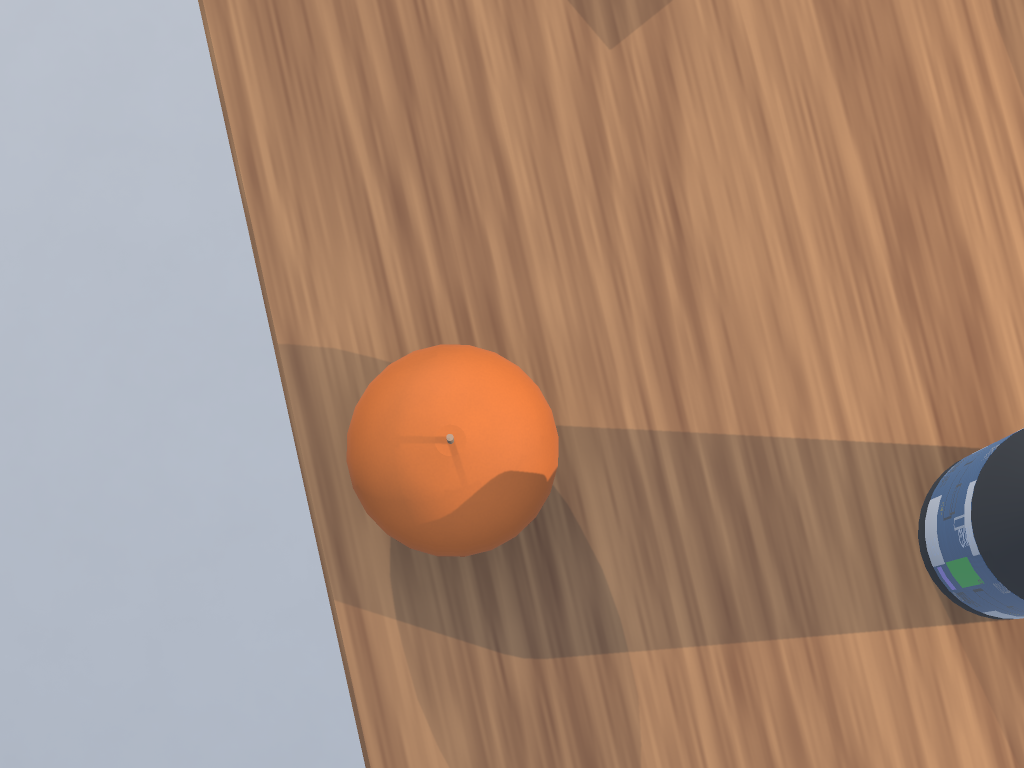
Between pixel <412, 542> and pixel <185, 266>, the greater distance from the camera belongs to pixel <185, 266>.
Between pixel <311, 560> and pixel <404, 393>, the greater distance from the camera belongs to pixel <311, 560>.
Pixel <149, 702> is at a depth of 1.80 meters.
